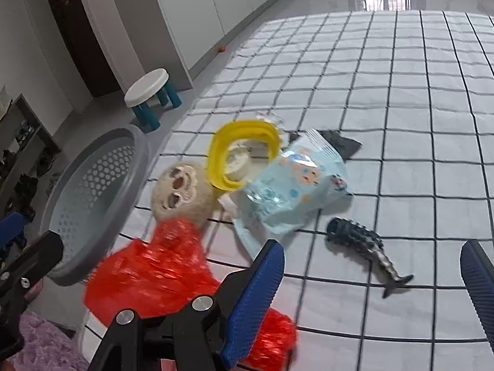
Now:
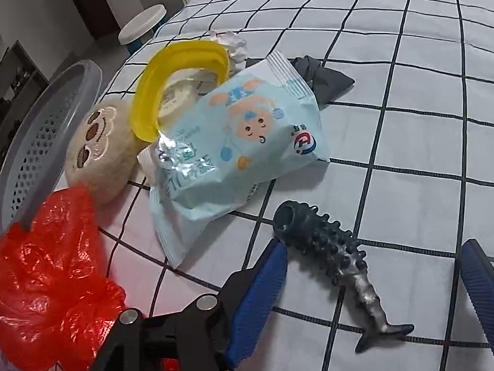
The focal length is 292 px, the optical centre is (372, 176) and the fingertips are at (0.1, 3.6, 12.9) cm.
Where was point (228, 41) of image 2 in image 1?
[271, 119]
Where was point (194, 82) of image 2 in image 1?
[246, 148]
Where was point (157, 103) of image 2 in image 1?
[222, 163]
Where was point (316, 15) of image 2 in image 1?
[326, 95]
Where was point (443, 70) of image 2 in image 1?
[419, 130]
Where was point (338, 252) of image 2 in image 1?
[367, 240]
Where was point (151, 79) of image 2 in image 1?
[217, 147]
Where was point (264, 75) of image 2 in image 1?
[309, 145]
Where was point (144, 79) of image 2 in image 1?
[212, 147]
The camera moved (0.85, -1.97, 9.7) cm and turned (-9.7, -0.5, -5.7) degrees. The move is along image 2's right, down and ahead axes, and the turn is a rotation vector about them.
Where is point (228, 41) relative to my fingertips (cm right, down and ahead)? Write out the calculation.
Same point in image 1: (271, 119)
Lens distortion: too large to triangulate
Depth by eye ≈ 16.6 cm
Right of the camera ≈ -9.8 cm
Down from the camera ≈ -9.2 cm
From the fingertips = (right, down, depth) - fingertips = (-9.8, -9.2, 16.6) - (0.1, 3.6, 12.9) = (-9.9, -12.8, 3.7) cm
Between the fingers? no
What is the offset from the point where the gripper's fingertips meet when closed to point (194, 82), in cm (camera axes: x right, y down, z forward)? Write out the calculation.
Same point in image 1: (246, 148)
Lens distortion: too large to triangulate
Depth by eye ≈ 17.0 cm
Right of the camera ≈ -12.6 cm
Down from the camera ≈ -6.6 cm
From the fingertips = (right, down, depth) - fingertips = (-12.6, -6.6, 17.0) - (0.1, 3.6, 12.9) = (-12.7, -10.2, 4.1) cm
Between the fingers? no
